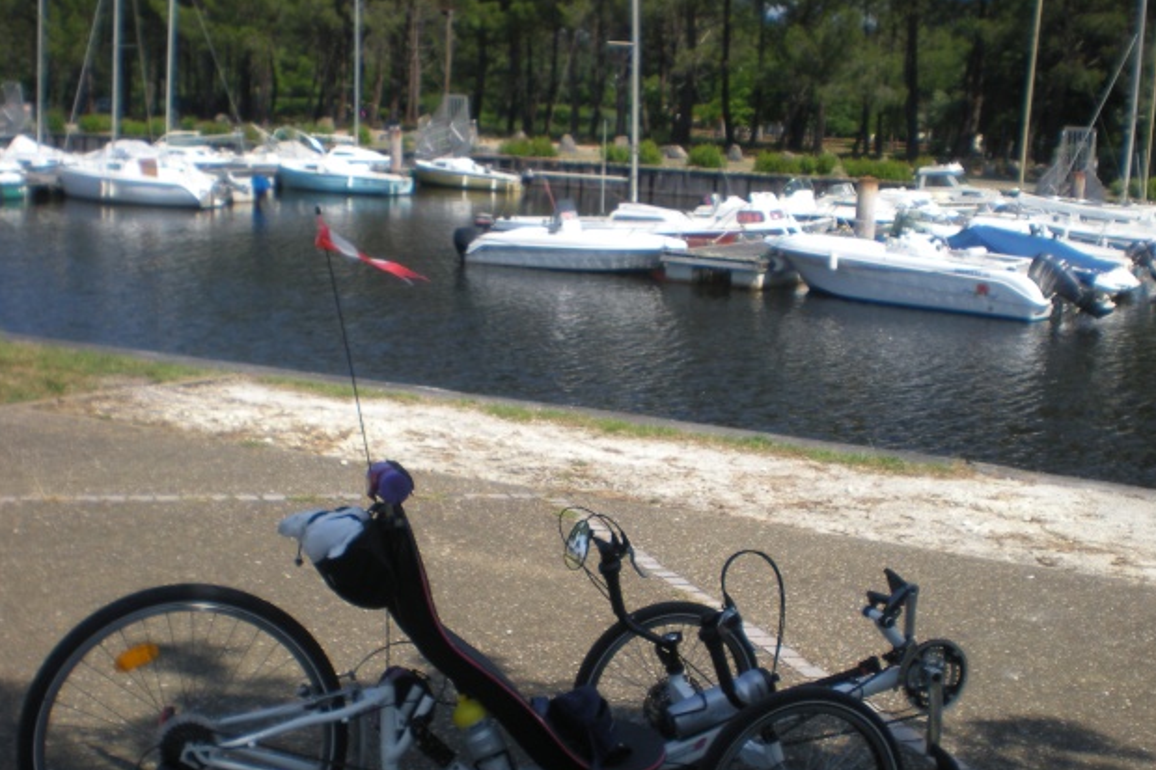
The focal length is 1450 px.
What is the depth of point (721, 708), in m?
4.21
